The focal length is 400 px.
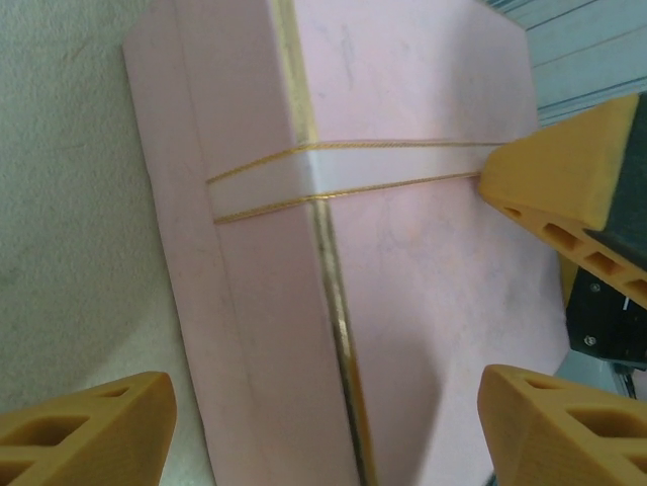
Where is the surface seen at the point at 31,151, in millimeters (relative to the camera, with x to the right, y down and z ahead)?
(-73, -23, 99)

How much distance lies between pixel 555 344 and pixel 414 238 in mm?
117

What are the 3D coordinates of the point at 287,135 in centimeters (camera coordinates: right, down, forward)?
(-0.6, -2.0, 7.6)

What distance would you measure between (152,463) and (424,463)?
6.4cm

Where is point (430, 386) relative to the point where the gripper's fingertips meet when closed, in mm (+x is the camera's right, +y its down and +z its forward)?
(28, 4, 9)

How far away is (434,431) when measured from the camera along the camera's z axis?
101mm

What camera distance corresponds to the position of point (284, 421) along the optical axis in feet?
0.308

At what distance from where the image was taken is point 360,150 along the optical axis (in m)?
0.087

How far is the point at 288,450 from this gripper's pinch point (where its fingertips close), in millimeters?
18

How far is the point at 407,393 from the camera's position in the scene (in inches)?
3.74

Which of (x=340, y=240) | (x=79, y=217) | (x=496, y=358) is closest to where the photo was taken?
(x=340, y=240)

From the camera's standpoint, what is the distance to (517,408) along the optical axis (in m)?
0.077

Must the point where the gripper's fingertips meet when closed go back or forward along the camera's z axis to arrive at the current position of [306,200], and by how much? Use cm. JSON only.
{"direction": "back", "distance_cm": 1.7}

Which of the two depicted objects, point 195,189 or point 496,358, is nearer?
point 195,189

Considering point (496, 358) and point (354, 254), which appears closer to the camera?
point (354, 254)

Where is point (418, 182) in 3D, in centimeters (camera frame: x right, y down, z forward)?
(2.6, -1.5, 10.5)

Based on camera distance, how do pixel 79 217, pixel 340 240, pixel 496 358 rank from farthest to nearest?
pixel 496 358
pixel 79 217
pixel 340 240

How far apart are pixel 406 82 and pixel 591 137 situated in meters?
0.047

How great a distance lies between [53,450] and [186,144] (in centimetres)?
6.9

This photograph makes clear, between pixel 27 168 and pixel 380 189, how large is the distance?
88 millimetres

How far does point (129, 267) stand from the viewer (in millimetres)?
113

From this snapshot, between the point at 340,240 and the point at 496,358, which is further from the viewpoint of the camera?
the point at 496,358

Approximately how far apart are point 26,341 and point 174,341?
0.038 m

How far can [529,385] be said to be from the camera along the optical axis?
0.258 feet

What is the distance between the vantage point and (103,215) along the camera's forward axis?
0.110 meters

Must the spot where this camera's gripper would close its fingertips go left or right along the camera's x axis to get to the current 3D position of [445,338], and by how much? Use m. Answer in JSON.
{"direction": "right", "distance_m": 0.034}

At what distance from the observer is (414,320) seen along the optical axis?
0.100 metres
